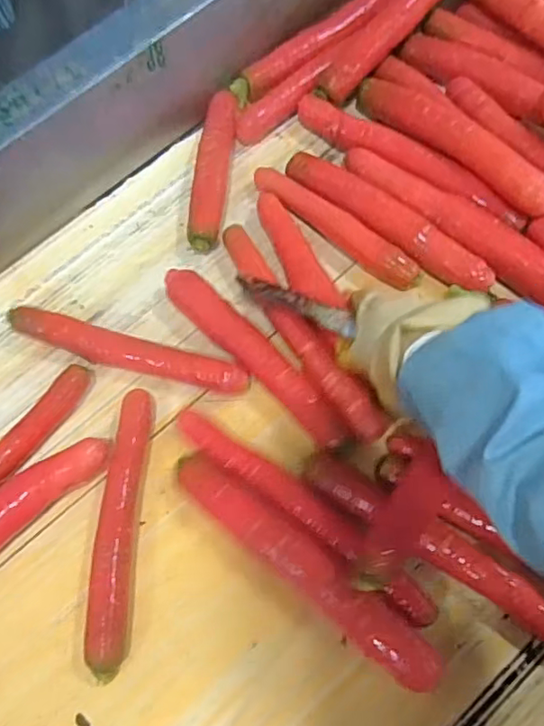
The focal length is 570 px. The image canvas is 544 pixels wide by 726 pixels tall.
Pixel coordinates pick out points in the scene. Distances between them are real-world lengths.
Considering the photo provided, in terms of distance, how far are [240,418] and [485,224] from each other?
0.952 ft

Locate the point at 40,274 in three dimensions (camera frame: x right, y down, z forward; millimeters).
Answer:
(-248, -90, 603)

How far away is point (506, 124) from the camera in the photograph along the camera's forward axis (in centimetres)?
63.2

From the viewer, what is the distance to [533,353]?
0.350 m

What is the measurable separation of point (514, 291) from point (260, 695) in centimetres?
42.3

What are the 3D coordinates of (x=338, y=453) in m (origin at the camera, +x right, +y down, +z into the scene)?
(0.055, 0.080, 0.488)

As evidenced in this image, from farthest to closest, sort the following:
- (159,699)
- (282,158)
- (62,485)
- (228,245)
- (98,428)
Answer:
1. (282,158)
2. (228,245)
3. (98,428)
4. (62,485)
5. (159,699)

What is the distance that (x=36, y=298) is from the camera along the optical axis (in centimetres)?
59.1

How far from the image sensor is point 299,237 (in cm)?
58.3

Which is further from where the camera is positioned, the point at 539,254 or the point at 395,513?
the point at 539,254

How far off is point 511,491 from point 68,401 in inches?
15.18

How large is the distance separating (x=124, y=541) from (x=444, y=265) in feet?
1.269

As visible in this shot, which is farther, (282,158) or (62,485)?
(282,158)

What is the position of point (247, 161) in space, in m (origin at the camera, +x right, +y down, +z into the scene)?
(-0.031, -0.217, 0.671)

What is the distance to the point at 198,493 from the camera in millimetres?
468

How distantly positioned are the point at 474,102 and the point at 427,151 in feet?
0.313

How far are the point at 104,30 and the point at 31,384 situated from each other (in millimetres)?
356

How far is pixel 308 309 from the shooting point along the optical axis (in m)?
0.515

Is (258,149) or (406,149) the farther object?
(258,149)

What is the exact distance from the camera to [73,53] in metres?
0.589

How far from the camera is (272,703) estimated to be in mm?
417

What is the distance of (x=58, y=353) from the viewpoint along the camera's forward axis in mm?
570

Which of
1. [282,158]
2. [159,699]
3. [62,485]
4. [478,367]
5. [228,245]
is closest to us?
[478,367]
